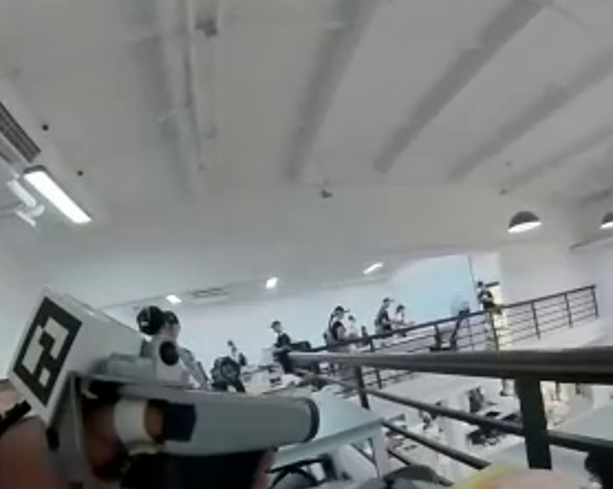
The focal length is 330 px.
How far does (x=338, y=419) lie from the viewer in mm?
1580

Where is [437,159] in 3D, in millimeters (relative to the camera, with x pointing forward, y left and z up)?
(5338, -2139, 1497)

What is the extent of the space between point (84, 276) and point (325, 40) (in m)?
4.245

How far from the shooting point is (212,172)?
4588mm

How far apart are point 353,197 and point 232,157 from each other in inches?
80.37

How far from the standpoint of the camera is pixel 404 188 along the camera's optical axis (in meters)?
5.661

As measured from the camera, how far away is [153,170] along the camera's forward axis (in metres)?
4.186

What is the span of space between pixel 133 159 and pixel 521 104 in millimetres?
4993

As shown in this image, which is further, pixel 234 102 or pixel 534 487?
pixel 234 102

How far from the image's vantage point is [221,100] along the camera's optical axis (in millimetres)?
3250

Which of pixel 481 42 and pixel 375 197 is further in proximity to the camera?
pixel 375 197

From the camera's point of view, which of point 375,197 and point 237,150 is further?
point 375,197

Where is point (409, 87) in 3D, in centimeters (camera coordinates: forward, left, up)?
(377.8, -113.6, 192.3)

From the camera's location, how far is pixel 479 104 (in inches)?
157.78

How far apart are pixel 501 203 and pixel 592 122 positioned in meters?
2.341

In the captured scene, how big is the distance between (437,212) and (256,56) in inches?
157.84

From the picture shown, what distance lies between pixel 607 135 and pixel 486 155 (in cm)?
209.0

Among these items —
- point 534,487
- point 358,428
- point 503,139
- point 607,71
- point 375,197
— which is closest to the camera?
point 534,487

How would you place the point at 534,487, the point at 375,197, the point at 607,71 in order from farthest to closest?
the point at 375,197
the point at 607,71
the point at 534,487

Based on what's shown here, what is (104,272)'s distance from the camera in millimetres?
4599

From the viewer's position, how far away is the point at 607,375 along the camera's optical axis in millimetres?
460

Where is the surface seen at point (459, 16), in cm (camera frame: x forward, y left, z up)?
(274.0, -131.0, 225.1)

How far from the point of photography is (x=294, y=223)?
207.43 inches
